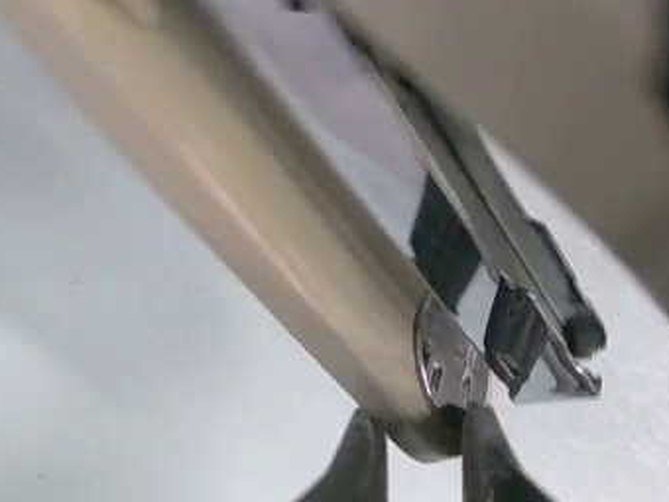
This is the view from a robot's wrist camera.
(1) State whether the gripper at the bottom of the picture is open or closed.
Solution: Partly open
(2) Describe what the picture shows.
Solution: A close-up shows an opened beige stapler with shiny metal parts, with the dark tips of a gripper at the bottom edge against a pale background.
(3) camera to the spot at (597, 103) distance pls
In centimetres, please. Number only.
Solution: 7.9
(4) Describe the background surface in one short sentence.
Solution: The background is a plain, whitish surface.
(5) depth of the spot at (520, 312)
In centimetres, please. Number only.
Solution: 12.5
